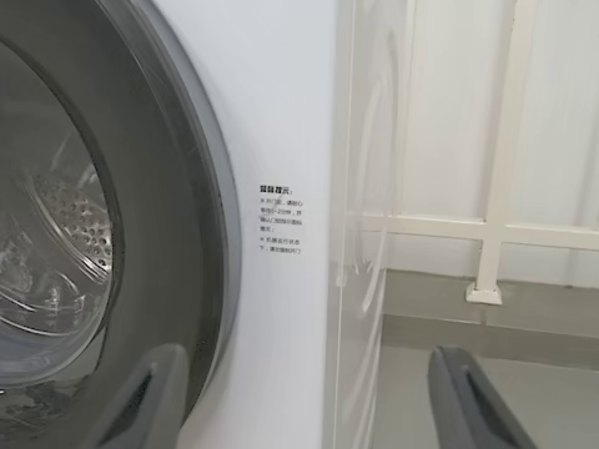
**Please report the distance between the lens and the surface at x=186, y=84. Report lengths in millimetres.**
389

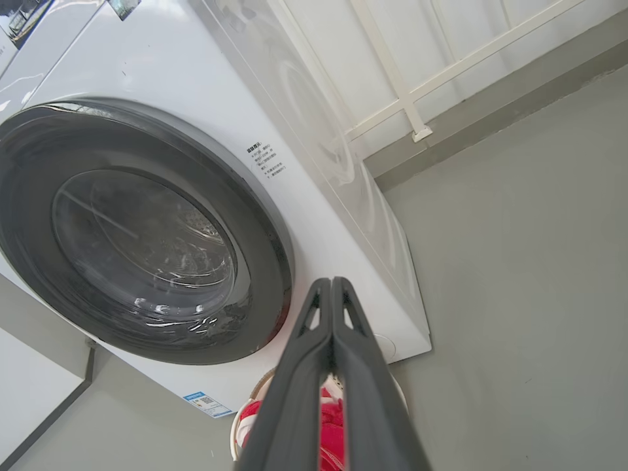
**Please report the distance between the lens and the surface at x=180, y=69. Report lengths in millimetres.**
384

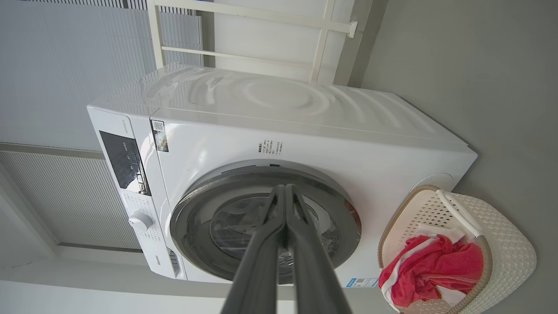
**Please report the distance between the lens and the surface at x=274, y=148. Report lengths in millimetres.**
439

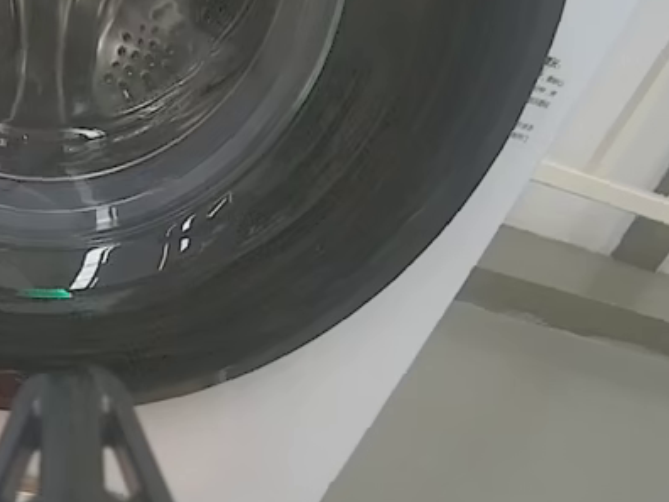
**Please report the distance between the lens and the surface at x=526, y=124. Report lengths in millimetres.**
523

